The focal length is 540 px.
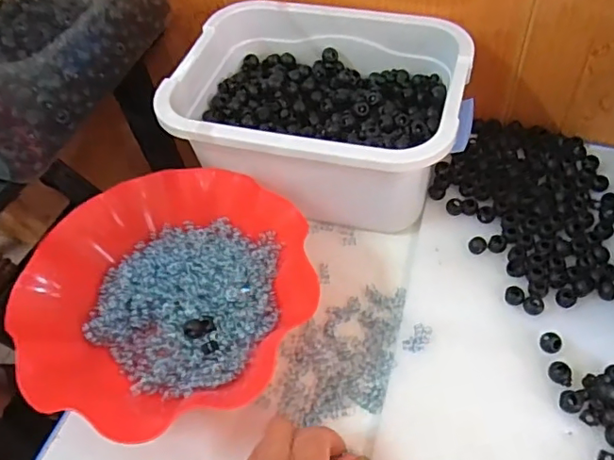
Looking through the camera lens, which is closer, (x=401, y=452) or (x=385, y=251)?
(x=401, y=452)

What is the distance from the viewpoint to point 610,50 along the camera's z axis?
47.1 centimetres

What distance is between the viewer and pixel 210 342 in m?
0.432

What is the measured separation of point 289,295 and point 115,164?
0.742 meters

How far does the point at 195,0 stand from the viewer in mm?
591

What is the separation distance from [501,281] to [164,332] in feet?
0.921

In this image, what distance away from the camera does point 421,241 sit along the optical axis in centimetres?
48.5

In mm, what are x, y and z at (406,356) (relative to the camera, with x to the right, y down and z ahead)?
(77, 98, 420)

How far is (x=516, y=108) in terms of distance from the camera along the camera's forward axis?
554 mm

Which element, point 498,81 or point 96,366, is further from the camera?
point 498,81

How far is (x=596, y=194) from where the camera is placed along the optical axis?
48.8cm

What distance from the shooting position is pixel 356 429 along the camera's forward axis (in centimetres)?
40.1

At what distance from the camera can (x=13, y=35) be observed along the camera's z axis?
19.52 inches

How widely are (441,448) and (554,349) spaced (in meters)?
0.113

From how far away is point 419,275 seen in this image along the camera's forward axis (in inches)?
18.27

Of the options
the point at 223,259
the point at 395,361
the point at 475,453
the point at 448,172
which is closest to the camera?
the point at 475,453

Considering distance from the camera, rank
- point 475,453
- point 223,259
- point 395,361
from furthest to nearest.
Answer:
point 223,259 → point 395,361 → point 475,453

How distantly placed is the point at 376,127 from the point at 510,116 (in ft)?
0.571

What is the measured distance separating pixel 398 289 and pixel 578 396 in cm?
15.6

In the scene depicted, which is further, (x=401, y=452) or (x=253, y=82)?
(x=253, y=82)

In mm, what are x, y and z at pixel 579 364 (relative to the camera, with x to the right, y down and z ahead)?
(204, 100, 399)

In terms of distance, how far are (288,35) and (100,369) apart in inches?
14.23

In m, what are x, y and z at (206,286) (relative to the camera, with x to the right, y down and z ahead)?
(-0.083, 0.046, 0.453)
